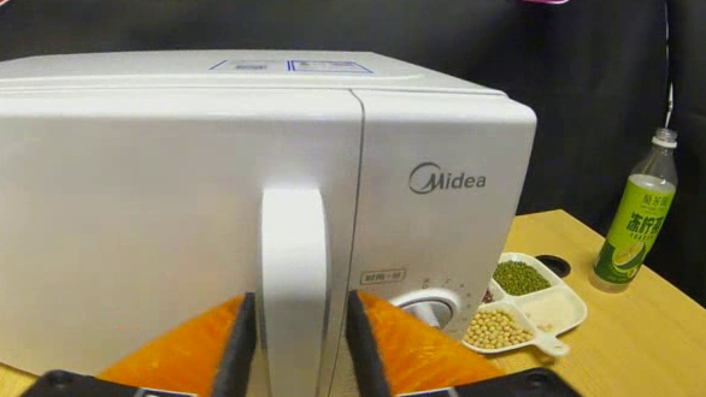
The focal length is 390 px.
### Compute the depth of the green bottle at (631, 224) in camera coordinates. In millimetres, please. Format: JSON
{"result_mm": 324}

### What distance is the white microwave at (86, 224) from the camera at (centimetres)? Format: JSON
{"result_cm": 12.0}

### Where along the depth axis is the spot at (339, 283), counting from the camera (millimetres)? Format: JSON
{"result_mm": 155}

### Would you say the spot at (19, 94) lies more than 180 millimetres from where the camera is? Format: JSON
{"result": false}

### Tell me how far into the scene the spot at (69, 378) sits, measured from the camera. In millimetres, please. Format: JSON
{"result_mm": 68}

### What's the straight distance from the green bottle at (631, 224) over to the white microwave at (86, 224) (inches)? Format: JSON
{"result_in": 17.3}

